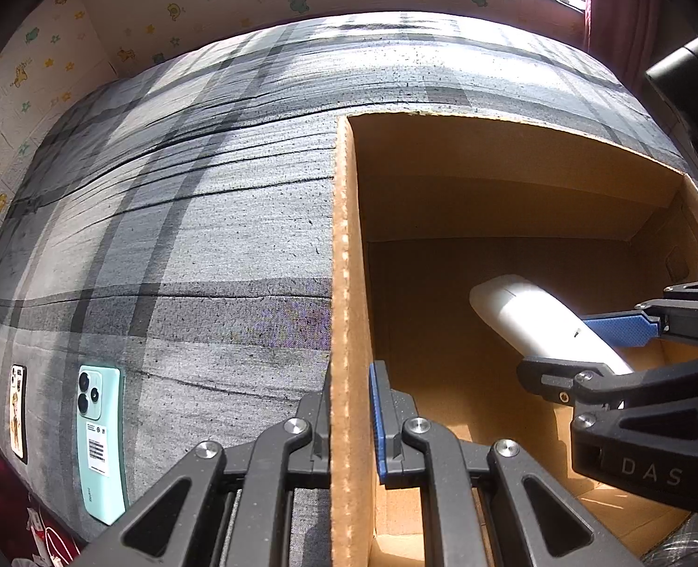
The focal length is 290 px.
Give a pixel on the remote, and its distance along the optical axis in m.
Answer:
(540,324), 0.123 m

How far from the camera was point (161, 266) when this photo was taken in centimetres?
23.7

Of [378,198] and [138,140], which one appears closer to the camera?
[378,198]

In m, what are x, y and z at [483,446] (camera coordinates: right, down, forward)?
(0.040, 0.049, 0.069)

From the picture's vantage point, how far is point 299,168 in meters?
0.274

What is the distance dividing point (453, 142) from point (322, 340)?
148 mm

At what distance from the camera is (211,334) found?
20.0cm

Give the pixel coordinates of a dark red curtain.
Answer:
[625,15]

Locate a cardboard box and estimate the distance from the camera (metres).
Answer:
(344,272), 0.085 metres

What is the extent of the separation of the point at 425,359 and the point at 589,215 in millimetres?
183

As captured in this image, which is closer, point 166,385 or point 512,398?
point 512,398

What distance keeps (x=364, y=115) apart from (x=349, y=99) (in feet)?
0.846

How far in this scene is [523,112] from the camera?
0.967 feet

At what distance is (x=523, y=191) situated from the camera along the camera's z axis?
161 mm

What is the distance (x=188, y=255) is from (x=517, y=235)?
291 mm

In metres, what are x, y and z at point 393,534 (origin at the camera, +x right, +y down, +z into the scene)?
(0.027, 0.157, 0.127)

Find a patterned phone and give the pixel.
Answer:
[17,413]

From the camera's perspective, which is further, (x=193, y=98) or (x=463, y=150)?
(x=193, y=98)

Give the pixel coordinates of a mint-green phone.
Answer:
(99, 441)

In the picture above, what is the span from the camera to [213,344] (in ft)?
0.646

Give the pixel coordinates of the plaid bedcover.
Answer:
[195, 206]

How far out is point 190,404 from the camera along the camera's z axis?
0.582 ft

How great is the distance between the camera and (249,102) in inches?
14.54
